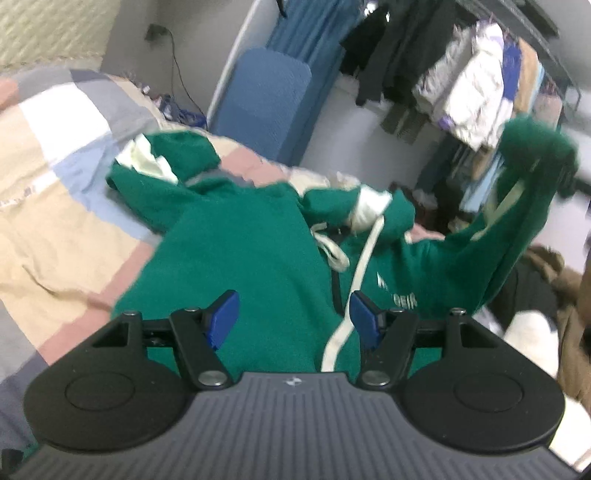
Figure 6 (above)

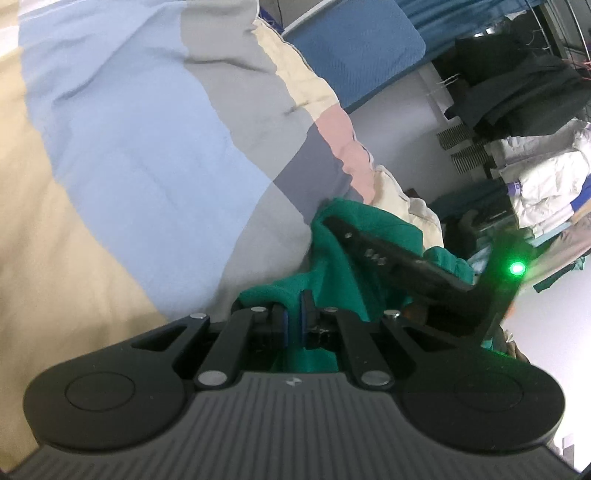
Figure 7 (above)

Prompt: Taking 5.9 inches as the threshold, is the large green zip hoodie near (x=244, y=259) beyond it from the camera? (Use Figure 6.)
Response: yep

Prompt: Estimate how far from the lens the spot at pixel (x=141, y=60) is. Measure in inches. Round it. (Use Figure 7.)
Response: Roughly 7 inches from the viewpoint.

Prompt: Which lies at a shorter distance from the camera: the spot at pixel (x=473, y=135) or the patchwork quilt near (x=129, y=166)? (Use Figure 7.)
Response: The patchwork quilt near (x=129, y=166) is nearer.

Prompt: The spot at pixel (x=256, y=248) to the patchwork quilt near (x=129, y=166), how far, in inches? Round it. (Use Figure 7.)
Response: Looks like 5 inches.

